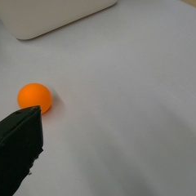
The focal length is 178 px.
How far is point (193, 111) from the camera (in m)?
0.220
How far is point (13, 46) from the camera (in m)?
0.322
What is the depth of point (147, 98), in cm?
23.7
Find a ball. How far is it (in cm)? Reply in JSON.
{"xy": [35, 97], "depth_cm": 21.0}
